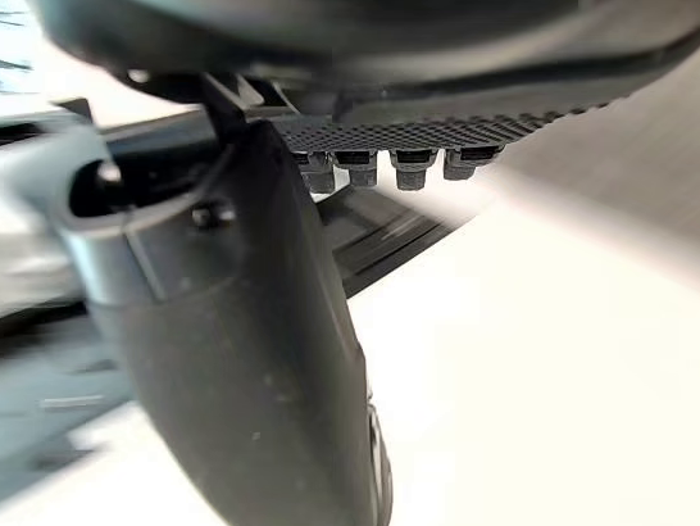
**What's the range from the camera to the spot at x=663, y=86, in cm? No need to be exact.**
40 cm

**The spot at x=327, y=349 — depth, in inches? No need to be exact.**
3 in

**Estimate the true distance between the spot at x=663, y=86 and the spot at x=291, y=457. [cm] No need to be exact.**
54 cm

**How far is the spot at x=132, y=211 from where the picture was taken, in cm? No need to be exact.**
5 cm

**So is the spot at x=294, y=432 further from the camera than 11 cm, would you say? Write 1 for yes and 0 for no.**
0

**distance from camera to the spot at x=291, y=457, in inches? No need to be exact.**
3 in

